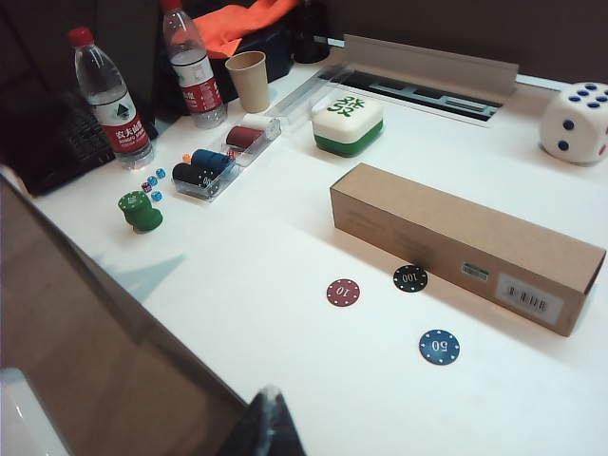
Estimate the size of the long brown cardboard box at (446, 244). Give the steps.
Real span ≈ 28.9 cm
Edge pixels: (331, 203), (588, 294)
Apparent span = √((588 - 331)² + (294 - 203)²) = 273 px
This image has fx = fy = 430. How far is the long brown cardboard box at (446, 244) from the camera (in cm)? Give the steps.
Depth = focal length × real span / apparent span = 430 × 28.9 / 273 = 45.5 cm
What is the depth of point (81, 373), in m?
1.320
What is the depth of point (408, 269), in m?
0.509
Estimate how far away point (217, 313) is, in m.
0.507
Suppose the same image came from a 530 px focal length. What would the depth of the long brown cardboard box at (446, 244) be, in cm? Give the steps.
Depth = focal length × real span / apparent span = 530 × 28.9 / 273 = 56.1 cm
